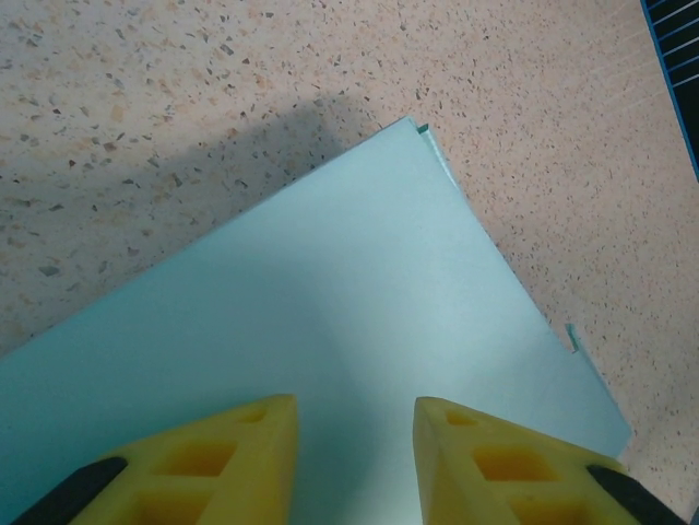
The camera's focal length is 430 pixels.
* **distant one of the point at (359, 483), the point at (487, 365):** the point at (487, 365)
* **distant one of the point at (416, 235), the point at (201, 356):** the point at (416, 235)
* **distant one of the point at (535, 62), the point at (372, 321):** the point at (535, 62)
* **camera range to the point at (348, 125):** 18 centimetres
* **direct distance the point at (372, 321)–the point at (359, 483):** 4 centimetres
